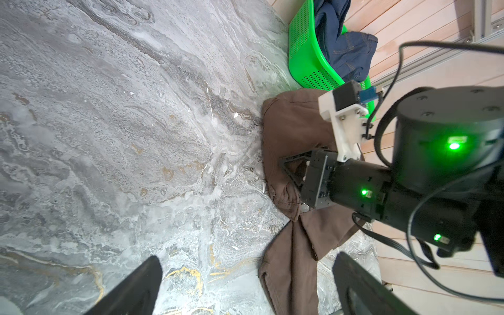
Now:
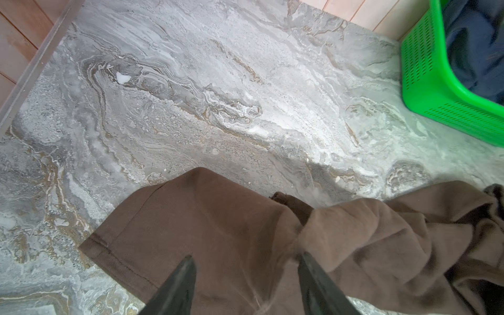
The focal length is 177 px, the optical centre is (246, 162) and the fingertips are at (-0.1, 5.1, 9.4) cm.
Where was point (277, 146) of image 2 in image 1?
[172, 64]
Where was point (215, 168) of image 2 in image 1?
[72, 60]
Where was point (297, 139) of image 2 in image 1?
[197, 65]
